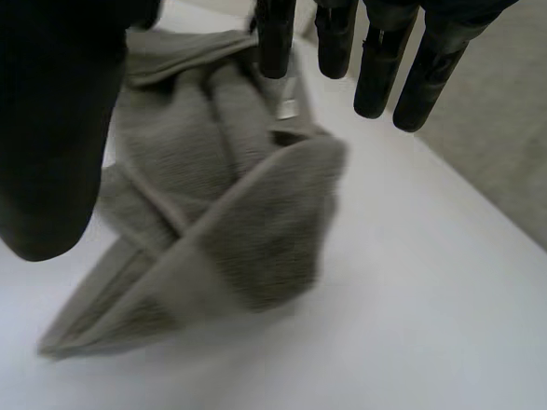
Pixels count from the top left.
Operator: How far is point (369,223) to point (356,140)?
1: 201 mm 2: 381 mm 3: 722 mm 4: 1367 mm
Robot: 1
Operator: Please report the distance between the lens and point (369,205).
1: 1057 mm 2: 493 mm
Robot: 2
Operator: which of point (465,353) and point (369,223) does the camera see from farther away
1: point (465,353) 2: point (369,223)
Robot: 2
